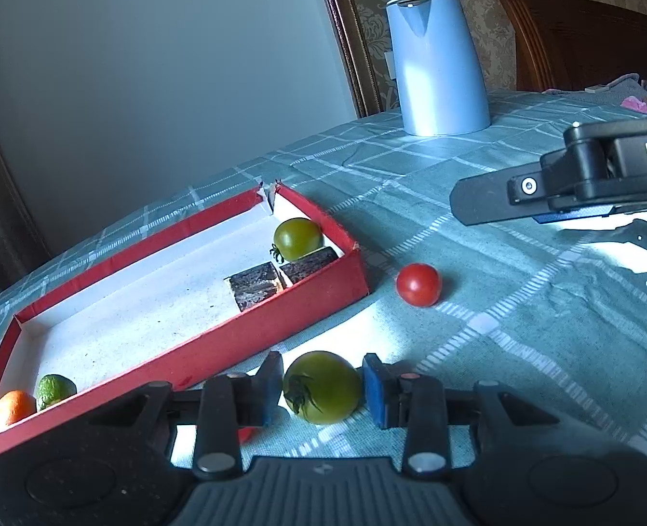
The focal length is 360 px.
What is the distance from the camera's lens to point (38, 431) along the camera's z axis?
151mm

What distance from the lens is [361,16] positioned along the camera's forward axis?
2.881 feet

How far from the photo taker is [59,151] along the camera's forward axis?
956 mm

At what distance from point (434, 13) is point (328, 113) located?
2.404 ft

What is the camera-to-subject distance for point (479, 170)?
34.6 cm

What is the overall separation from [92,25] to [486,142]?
121.7 cm

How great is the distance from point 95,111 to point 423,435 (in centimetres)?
128.9

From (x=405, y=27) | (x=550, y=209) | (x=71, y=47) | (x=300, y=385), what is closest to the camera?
(x=550, y=209)

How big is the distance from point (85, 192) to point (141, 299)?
1.052 m

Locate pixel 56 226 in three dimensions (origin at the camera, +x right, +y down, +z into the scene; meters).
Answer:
(-0.994, -0.144, 1.063)

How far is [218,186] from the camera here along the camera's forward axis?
552mm

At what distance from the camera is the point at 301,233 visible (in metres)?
0.266

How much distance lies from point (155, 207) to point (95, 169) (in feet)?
2.330

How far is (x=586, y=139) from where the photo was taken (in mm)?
69

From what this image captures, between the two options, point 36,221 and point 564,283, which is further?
point 36,221

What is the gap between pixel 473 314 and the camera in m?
0.179

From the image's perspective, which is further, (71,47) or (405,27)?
(71,47)

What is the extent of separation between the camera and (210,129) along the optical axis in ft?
3.533

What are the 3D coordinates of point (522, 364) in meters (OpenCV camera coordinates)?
(0.091, 0.046, 0.142)

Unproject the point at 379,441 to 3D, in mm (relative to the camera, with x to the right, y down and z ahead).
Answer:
(23, 72, 132)

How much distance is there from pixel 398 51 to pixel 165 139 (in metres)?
0.858

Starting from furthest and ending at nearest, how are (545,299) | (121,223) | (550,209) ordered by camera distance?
(121,223), (545,299), (550,209)

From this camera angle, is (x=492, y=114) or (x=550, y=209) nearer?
(x=550, y=209)
